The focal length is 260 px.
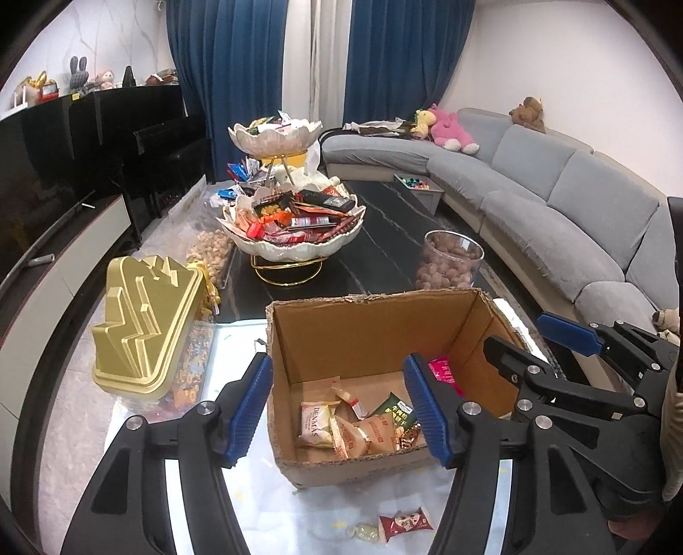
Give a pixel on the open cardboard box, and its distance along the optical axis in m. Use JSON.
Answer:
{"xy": [363, 337], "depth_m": 0.286}

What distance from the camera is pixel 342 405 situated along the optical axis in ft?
0.975

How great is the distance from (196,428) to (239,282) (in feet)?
1.512

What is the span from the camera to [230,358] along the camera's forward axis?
358mm

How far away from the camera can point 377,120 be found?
2.194 m

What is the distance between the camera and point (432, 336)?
30.7cm

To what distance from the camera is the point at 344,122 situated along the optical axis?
2174mm

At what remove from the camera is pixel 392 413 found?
0.275 meters

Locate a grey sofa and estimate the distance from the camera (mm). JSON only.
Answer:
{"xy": [555, 205], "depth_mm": 1125}

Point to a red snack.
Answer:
(404, 523)

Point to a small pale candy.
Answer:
[363,532]

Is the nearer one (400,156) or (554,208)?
(554,208)

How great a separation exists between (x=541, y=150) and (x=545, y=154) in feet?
0.184

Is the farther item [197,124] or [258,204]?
[197,124]

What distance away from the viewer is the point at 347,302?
249 mm

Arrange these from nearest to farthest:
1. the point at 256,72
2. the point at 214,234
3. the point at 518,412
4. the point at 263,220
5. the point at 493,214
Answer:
1. the point at 518,412
2. the point at 263,220
3. the point at 214,234
4. the point at 493,214
5. the point at 256,72

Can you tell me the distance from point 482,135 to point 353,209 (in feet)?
6.966

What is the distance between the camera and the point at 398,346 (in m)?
0.309

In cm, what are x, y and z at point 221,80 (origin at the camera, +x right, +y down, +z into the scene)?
(-105.6, -188.5, 162.5)

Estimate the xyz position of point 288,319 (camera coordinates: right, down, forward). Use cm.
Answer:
(-4.8, 2.8, 25.0)

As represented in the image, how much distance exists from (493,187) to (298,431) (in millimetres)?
1410

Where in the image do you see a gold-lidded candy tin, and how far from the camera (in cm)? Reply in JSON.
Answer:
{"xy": [145, 325], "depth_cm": 23.4}
